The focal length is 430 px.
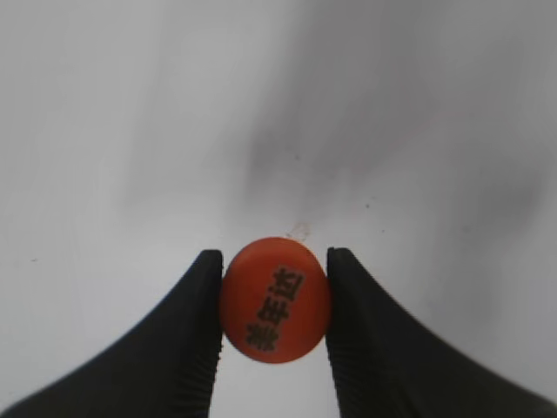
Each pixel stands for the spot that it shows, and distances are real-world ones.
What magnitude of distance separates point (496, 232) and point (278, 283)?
0.092 metres

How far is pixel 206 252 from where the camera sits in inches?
4.55

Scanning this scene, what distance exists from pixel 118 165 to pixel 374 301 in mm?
106

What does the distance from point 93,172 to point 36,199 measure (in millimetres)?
25

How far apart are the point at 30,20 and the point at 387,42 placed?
0.391 ft

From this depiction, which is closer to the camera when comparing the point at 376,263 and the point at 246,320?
the point at 246,320

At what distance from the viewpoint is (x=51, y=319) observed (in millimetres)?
168

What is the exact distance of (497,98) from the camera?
0.462ft

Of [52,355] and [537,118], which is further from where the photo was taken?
[52,355]

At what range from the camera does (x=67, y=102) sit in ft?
0.490

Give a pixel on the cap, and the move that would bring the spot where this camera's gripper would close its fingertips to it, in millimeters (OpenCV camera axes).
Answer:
(274, 300), offset (0, -1, -22)

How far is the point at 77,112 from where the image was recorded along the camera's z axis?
0.150m

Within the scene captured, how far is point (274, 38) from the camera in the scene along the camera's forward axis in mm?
141

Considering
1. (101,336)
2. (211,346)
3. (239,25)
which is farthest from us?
(101,336)

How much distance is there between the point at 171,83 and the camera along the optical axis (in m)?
0.146

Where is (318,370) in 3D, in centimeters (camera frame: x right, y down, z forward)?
(1.5, 6.9, 16.7)

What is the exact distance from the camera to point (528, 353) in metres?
0.161

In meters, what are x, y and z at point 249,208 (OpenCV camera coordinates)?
(-0.011, 0.006, 0.154)
